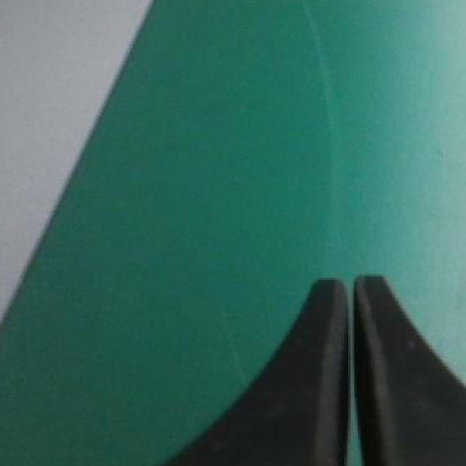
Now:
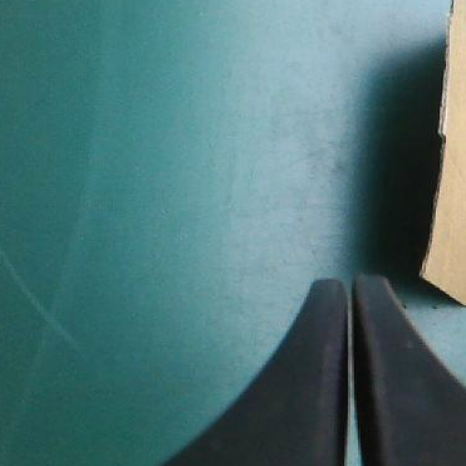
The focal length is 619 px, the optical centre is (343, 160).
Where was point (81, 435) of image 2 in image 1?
out of view
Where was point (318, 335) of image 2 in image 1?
on the gripper
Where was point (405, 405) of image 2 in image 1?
on the gripper
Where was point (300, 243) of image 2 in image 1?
out of view
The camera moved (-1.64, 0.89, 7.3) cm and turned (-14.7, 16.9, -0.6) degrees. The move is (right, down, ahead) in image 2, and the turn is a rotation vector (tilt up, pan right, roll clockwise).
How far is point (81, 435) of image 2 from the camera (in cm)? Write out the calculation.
Same point in image 1: out of view, so can't triangulate
Estimated depth ≈ 27.1 cm
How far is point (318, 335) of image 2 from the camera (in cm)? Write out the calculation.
Same point in image 1: it moves with the camera, so can't triangulate
Estimated depth ≈ 9.3 cm
